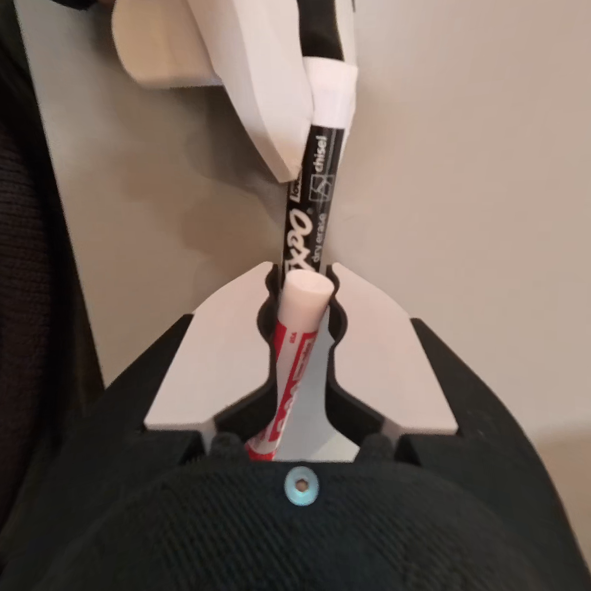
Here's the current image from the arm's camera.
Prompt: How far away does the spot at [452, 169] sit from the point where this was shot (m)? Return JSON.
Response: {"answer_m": 0.153}

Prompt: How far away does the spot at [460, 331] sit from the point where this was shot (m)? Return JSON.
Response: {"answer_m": 0.164}

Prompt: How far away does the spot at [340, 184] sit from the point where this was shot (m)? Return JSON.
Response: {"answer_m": 0.155}

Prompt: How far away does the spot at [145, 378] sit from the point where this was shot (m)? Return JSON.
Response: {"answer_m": 0.076}

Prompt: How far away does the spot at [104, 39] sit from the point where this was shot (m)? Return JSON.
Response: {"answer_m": 0.147}

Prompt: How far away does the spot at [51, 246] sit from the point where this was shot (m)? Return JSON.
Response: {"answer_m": 0.193}

